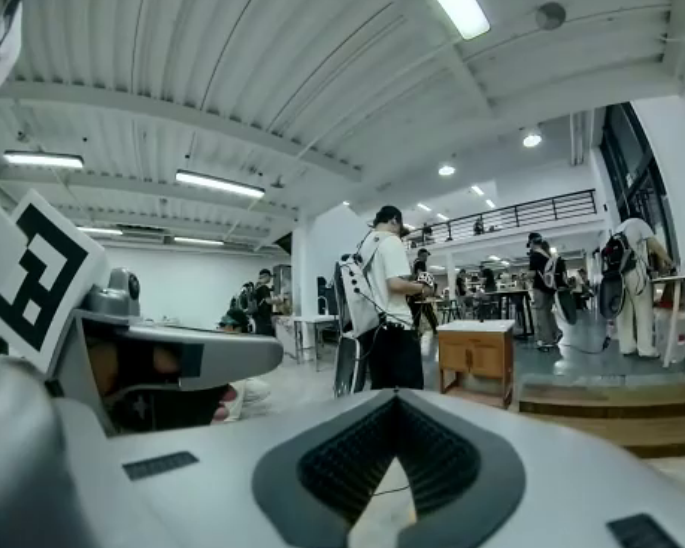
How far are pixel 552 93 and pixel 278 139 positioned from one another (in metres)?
2.798

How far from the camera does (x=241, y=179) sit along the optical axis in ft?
10.710

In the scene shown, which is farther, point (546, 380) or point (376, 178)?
point (376, 178)

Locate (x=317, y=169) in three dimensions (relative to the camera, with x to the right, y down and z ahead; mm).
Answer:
(-390, -1443, 3035)

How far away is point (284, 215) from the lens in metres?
4.256

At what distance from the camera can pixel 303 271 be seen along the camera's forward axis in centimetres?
406.0

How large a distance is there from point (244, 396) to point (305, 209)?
3.286m

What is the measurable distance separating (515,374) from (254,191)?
3689 mm

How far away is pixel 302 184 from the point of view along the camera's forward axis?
3.441 meters

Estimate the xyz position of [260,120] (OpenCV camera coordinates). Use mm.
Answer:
(-902, -1553, 2087)

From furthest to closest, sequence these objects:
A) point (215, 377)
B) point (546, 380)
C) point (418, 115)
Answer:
1. point (418, 115)
2. point (546, 380)
3. point (215, 377)

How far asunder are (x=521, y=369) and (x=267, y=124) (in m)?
3.542

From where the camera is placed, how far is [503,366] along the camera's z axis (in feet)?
4.232

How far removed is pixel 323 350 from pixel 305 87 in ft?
11.777

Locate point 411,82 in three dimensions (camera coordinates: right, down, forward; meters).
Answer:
(0.510, -1.685, 1.568)

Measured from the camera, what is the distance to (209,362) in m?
0.121

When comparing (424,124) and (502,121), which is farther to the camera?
(424,124)

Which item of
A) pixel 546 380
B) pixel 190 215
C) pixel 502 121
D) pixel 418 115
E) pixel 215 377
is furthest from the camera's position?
pixel 190 215

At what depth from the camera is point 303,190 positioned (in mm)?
3618

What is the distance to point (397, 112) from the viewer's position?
1951 millimetres

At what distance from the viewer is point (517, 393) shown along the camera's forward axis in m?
1.398

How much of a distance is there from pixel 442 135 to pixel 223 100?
2211 mm

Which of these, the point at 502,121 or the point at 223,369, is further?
the point at 502,121
